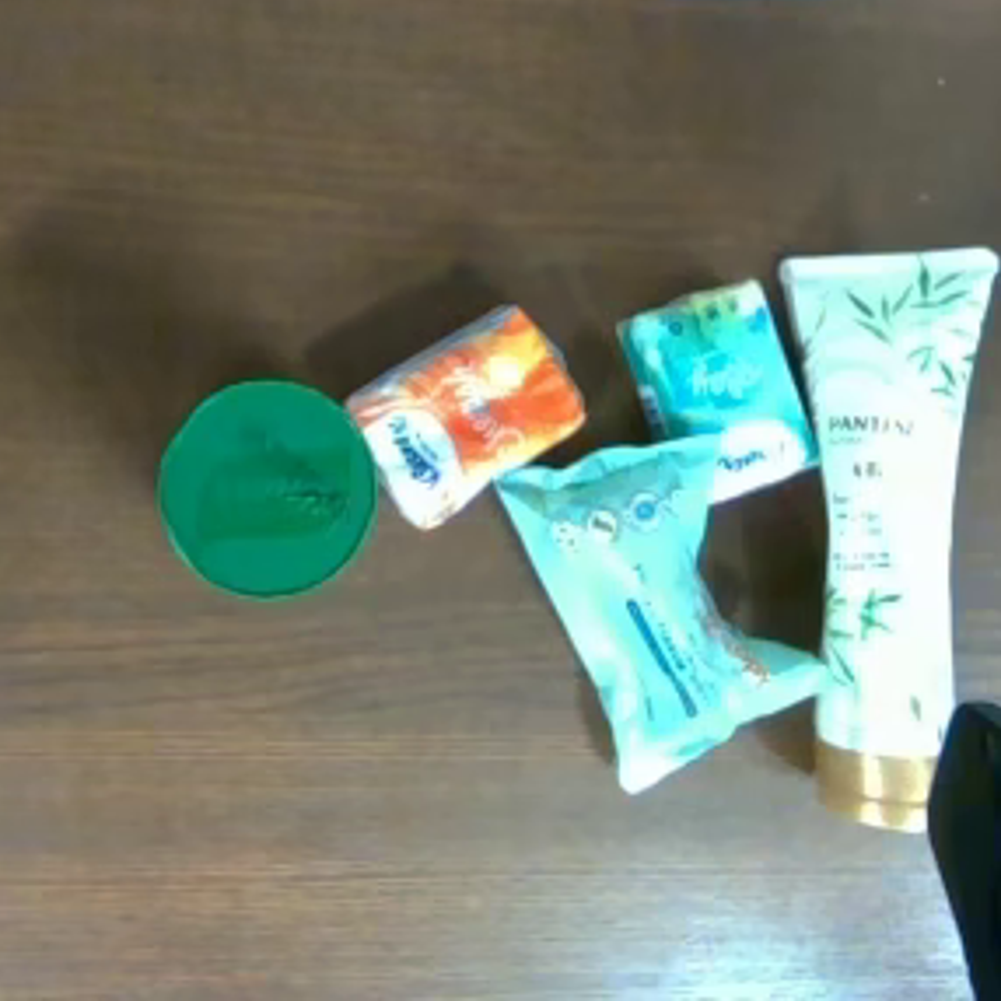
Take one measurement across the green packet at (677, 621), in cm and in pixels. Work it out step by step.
Actual span ≈ 10.9 cm
Edges: (606, 452), (726, 736)
Span in the image = √((726 − 606)² + (736 − 452)²) = 308 px
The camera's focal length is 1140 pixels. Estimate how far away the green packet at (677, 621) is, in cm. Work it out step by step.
Depth = focal length × actual span / span in the image = 1140 × 10.9 / 308 = 40.3 cm
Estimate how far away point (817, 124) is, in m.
0.459
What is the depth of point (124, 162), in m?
0.421
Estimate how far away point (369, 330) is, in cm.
43.1
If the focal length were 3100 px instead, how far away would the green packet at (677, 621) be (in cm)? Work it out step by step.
Depth = focal length × actual span / span in the image = 3100 × 10.9 / 308 = 109.7 cm
